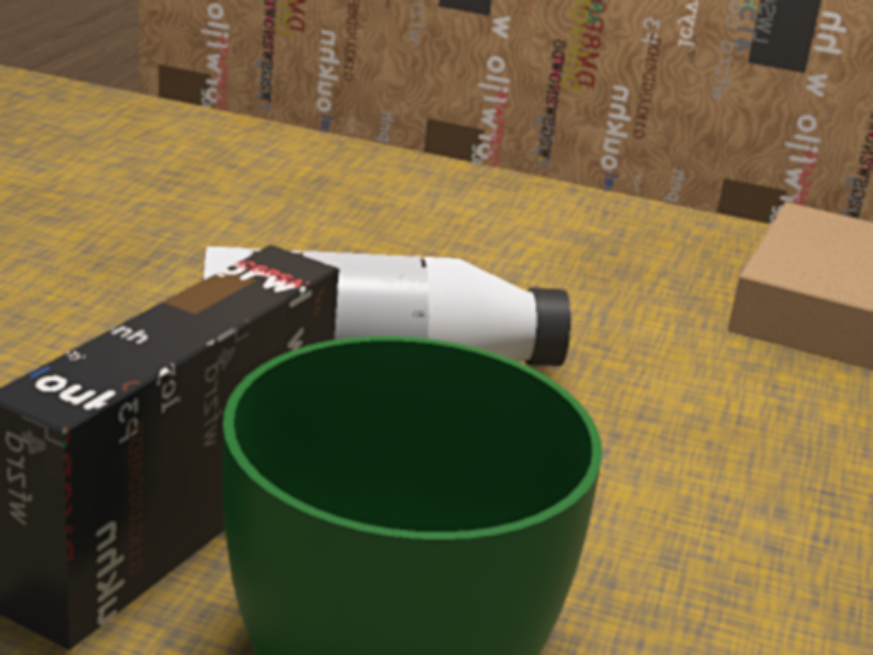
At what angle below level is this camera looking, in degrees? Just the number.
27
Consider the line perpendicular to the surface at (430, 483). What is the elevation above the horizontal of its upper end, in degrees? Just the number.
11
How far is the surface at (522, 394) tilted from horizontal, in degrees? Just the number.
90
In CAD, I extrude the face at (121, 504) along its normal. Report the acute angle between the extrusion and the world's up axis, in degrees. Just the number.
90
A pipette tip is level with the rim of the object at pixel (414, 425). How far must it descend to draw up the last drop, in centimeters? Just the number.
7
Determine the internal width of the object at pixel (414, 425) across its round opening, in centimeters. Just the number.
9
